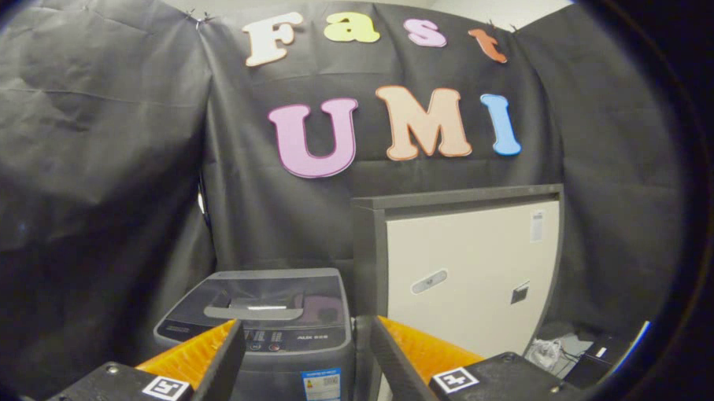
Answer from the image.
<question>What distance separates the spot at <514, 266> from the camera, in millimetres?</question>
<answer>346 millimetres or so.</answer>
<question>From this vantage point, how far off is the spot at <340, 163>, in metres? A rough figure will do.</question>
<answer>The depth is 0.84 metres.</answer>
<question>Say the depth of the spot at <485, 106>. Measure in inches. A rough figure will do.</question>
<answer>It's roughly 35 inches from the lens.</answer>
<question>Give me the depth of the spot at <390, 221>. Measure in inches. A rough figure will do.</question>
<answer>About 12 inches from the camera.</answer>
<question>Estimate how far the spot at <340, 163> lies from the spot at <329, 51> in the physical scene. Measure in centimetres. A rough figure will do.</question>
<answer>That's roughly 51 centimetres.</answer>
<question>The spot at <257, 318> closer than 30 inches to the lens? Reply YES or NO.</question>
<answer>YES</answer>
